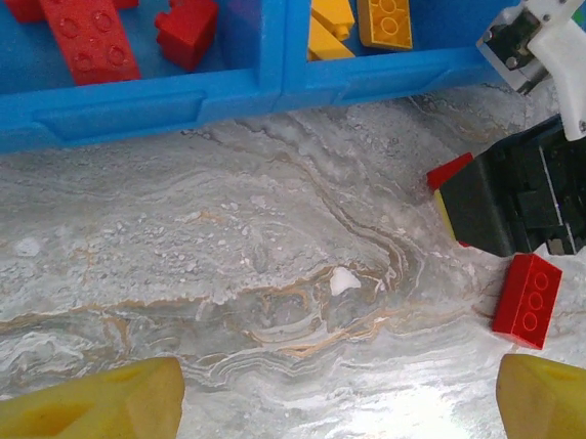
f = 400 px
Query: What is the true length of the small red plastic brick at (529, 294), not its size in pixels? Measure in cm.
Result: 6.5cm
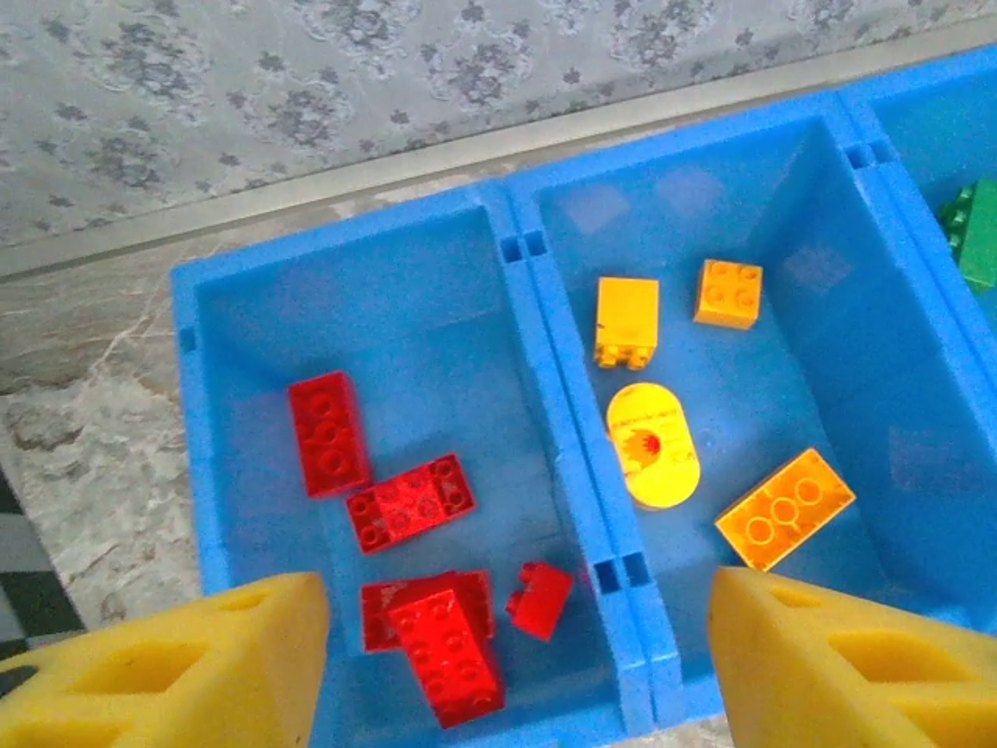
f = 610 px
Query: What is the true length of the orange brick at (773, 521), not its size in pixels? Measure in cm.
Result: 6.3cm
